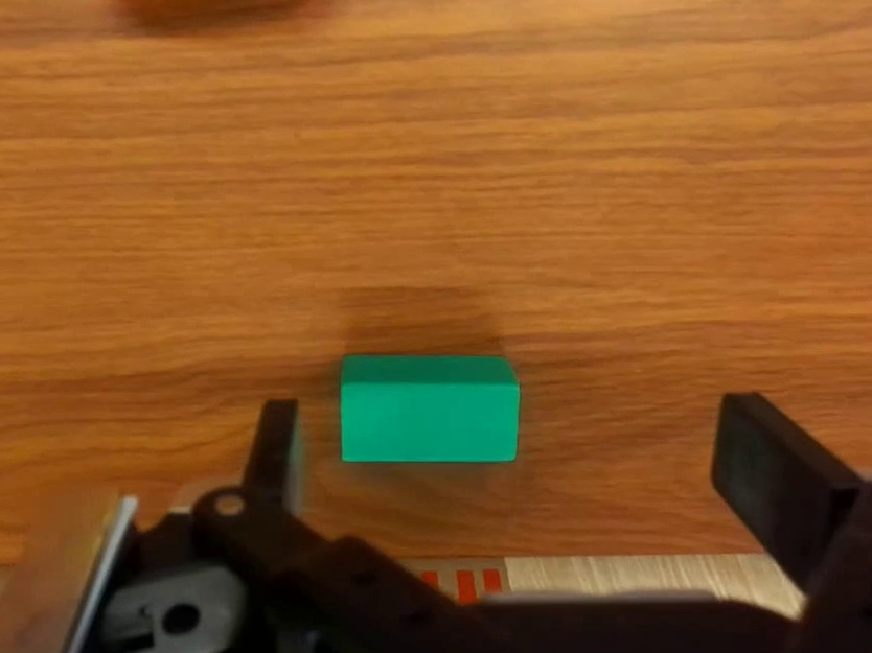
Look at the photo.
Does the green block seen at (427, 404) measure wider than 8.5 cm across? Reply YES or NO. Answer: NO.
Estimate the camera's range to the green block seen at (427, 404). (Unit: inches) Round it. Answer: Roughly 10 in.
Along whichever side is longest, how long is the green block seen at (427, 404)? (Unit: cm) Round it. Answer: Roughly 6 cm.
